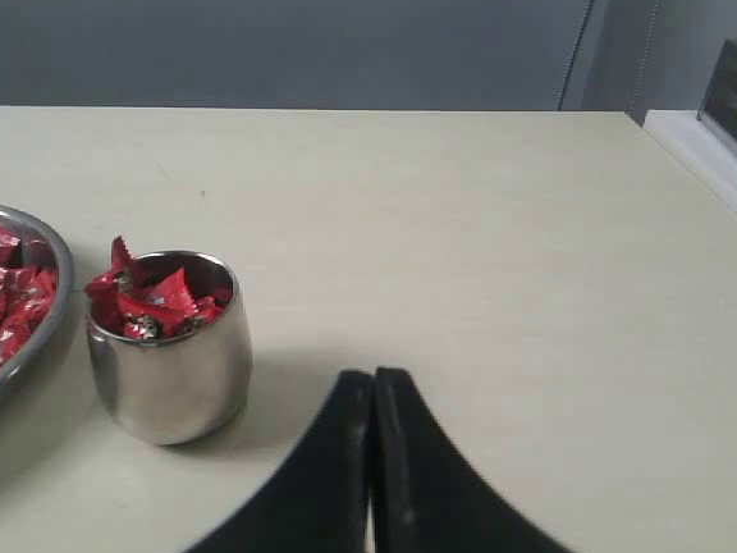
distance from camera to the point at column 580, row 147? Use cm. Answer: The camera is 61.3 cm from the point at column 580, row 147.
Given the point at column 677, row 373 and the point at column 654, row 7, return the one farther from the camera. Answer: The point at column 654, row 7 is more distant.
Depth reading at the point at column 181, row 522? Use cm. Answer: It's about 28.6 cm away.
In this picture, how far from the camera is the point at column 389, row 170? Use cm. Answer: 55.6 cm.
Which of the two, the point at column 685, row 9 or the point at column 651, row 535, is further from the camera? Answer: My answer is the point at column 685, row 9.
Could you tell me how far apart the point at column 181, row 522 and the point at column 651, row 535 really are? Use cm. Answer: Somewhere around 21.0 cm.
